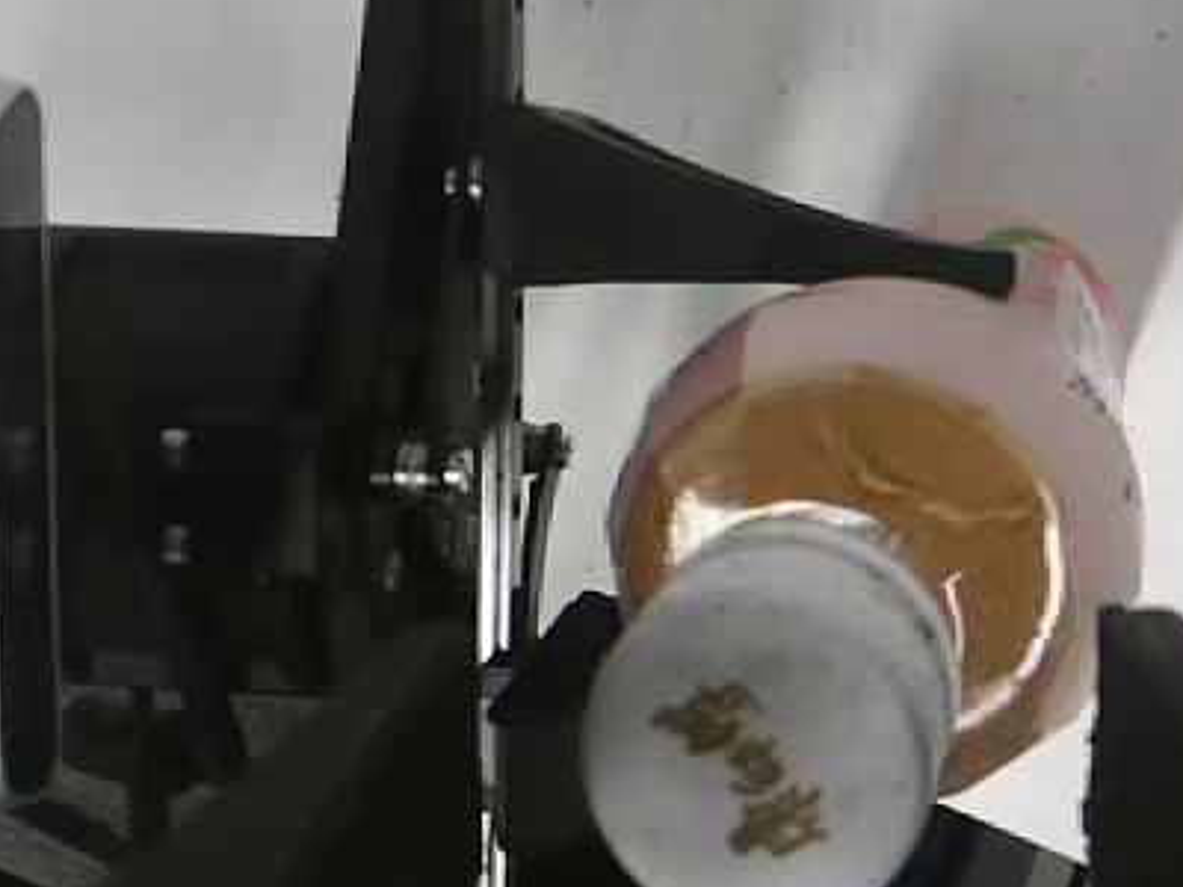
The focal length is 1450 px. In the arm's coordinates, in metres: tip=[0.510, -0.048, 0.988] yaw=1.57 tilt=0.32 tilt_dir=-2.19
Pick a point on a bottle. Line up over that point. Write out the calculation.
Bottle: at (1033, 397)
Spot straight below the gripper: (788, 723)
Gap right in the image ≈ 0.016 m
Gap up in the image ≈ 0.018 m
Image right, in the arm's axes = (cos(yaw), sin(yaw)) = (cos(1.57), sin(1.57)) = (0.001, 1.000)
Image up, in the arm's axes = (-sin(yaw), cos(yaw)) = (-1.000, 0.001)
Move = gap right × image right + gap up × image up = 0.016 × (0.001, 1.000) + 0.018 × (-1.000, 0.001) = (-0.018, 0.016) m
New position = tip + move = (0.510, -0.048) + (-0.018, 0.016) = (0.492, -0.032) m
Distance to move = √((-0.018)² + 0.016²) = 0.024 m
Lined up before moving (within 0.02 m)? 0.024 ≥ 0.02, so no
